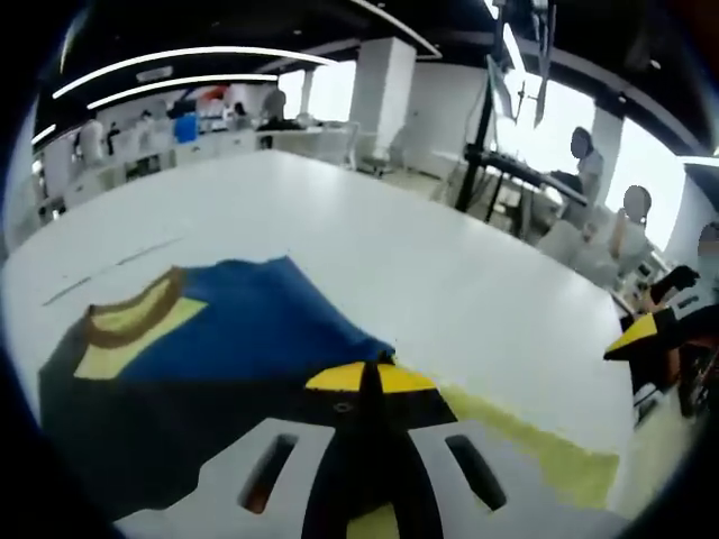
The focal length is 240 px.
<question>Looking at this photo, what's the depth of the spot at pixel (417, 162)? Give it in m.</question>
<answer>4.303 m</answer>
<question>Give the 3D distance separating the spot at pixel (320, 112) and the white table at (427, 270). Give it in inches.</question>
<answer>229.8 in</answer>
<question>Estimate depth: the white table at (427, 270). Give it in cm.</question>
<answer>26.1 cm</answer>
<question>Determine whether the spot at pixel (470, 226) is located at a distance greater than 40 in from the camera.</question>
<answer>no</answer>
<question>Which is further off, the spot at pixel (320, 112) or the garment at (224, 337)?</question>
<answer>the spot at pixel (320, 112)</answer>
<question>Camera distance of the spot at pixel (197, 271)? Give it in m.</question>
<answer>0.193 m</answer>
